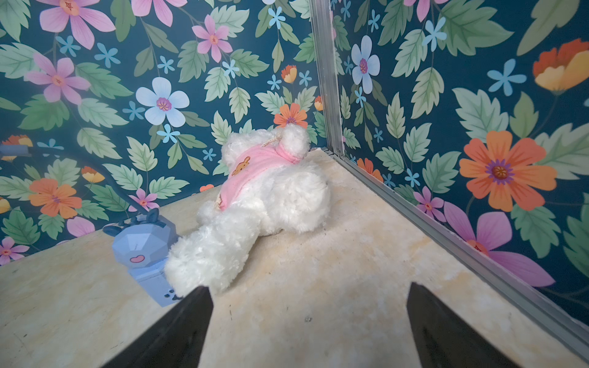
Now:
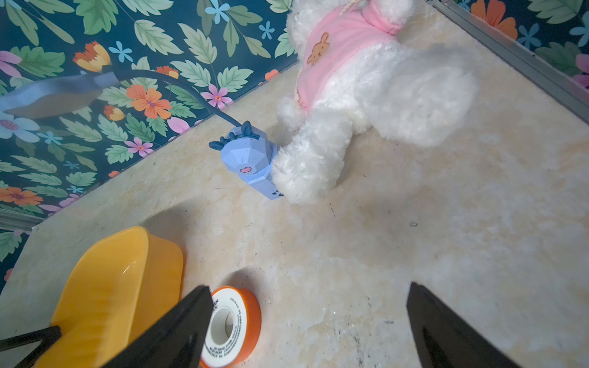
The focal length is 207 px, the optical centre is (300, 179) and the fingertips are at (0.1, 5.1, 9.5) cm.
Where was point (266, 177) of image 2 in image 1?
[160, 270]
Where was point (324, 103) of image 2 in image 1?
[238, 203]
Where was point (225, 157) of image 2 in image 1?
[116, 243]
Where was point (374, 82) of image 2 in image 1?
[269, 184]
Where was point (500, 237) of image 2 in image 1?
[378, 323]
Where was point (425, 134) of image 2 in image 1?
[297, 217]
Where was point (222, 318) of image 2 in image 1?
out of view
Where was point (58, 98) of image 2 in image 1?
out of view
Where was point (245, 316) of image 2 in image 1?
out of view
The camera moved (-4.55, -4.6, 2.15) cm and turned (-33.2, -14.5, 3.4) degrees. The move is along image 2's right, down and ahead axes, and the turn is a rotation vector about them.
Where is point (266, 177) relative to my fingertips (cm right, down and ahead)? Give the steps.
Match in image 1: (160, 270)
Lens distortion: small, but non-square pixels can throw off triangulation
Estimated depth ≈ 24.7 cm
Right of the camera = (x - centre x) * depth / focal length = (266 - 300) * 24.7 / 207 = -4.1 cm
Down from the camera = (y - centre y) * depth / focal length = (177 - 179) * 24.7 / 207 = -0.2 cm
From the fingertips = (right, down, depth) - fingertips = (-4.1, -0.2, 24.7) - (0.1, 5.1, 9.5) = (-4.2, -5.3, 15.2) cm
Would closing now pinch that exact spot? no
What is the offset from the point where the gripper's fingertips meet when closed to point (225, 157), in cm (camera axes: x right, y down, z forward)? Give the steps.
Match in image 1: (116, 243)
Lens distortion: small, but non-square pixels can throw off triangulation
Estimated depth ≈ 22.8 cm
Right of the camera ≈ -8.4 cm
Down from the camera ≈ -2.3 cm
From the fingertips = (right, down, depth) - fingertips = (-8.4, -2.3, 22.8) - (0.1, 5.1, 9.5) = (-8.5, -7.4, 13.3) cm
Would closing now pinch that exact spot? no
